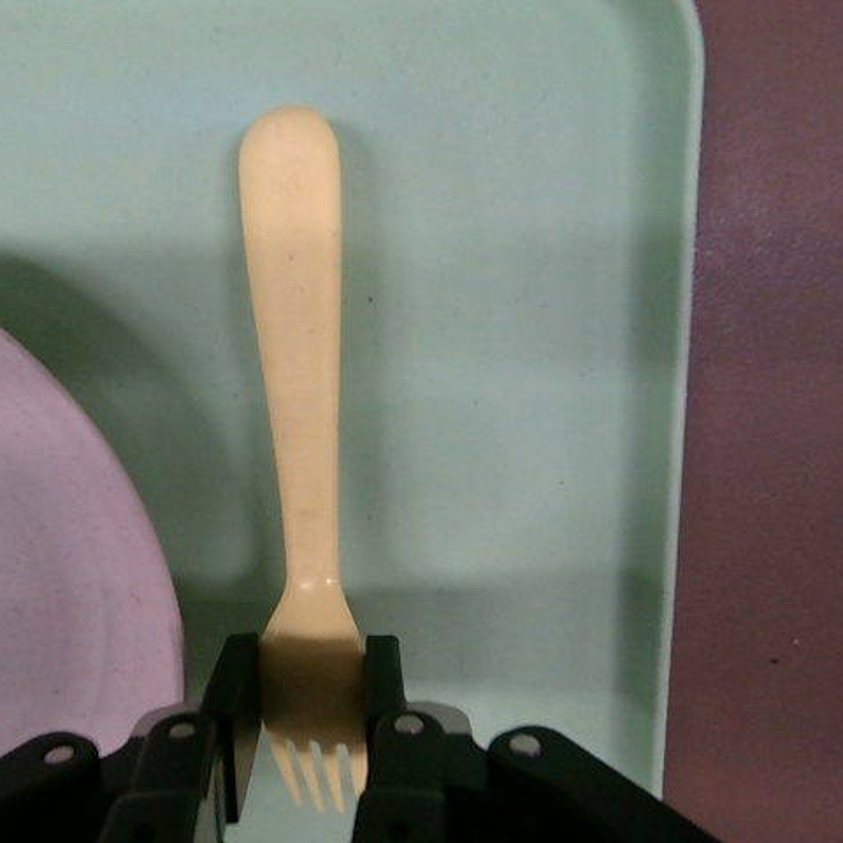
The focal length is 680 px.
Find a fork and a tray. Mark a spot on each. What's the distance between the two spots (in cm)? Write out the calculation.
Fork: at (311, 650), depth ≈ 14.6 cm
Tray: at (34, 150), depth ≈ 15.1 cm
Gap in the image plane ≈ 12.7 cm
Depth gap = 15.1 - 14.6 = 0.5 cm
Straight-line distance = sqrt(gap in the image plane^2 + depth gap^2) = sqrt(12.7^2 + 0.5^2) = 12.7 cm
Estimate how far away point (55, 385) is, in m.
0.155
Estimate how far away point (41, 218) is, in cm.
15.4
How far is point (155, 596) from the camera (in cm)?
16.6
